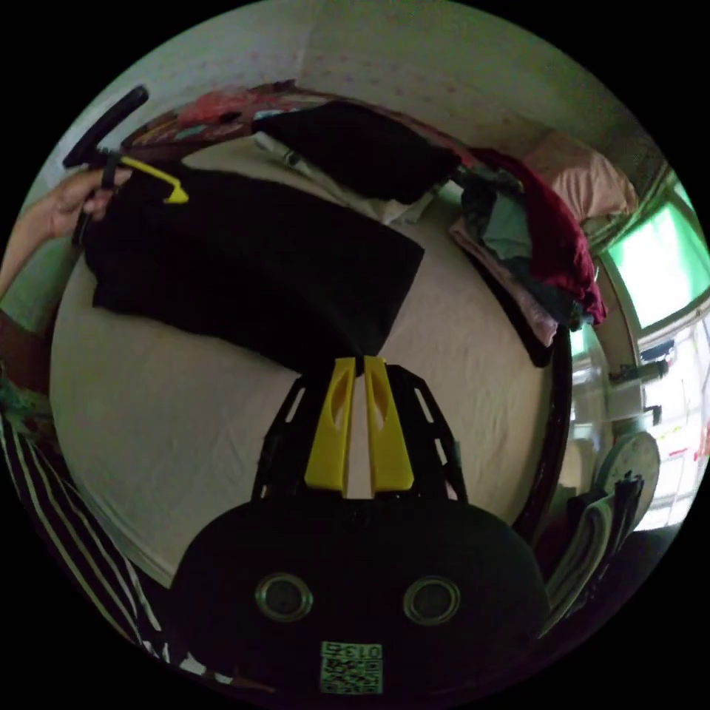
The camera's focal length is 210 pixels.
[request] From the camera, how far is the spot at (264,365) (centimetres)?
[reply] The depth is 26.2 centimetres.
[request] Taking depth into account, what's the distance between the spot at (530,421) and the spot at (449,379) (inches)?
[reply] It comes to 10.6 inches.
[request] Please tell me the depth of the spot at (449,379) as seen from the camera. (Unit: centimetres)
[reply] About 33.5 centimetres.
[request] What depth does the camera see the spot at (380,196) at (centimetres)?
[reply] Looks like 35.8 centimetres.
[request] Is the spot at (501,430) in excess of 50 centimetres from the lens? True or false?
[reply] false
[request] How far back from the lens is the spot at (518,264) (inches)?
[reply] Roughly 13.6 inches.
